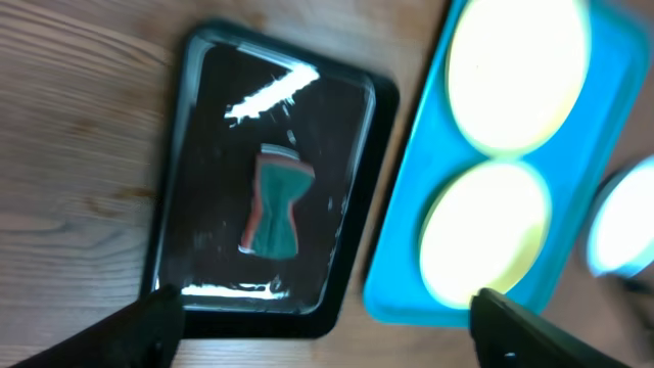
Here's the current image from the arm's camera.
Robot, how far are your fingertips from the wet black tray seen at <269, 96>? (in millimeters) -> My estimate: 239 mm.
